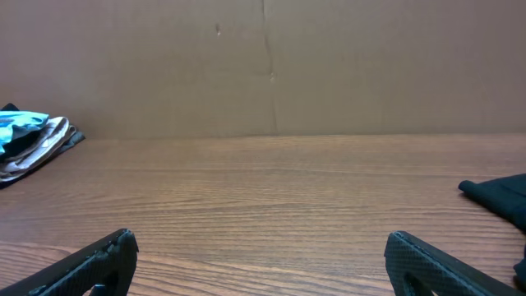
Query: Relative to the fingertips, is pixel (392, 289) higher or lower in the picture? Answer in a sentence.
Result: Pixel (392, 289) is lower in the picture.
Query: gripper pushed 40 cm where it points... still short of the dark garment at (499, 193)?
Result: Nope
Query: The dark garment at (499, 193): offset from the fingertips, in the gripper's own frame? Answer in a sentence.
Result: In the end effector's own frame, reaching the dark garment at (499, 193) takes a move of 31.7 cm right, 13.2 cm down and 22.6 cm forward.
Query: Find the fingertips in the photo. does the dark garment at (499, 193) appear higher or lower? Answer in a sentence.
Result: In the photo, the dark garment at (499, 193) appears higher than the fingertips.
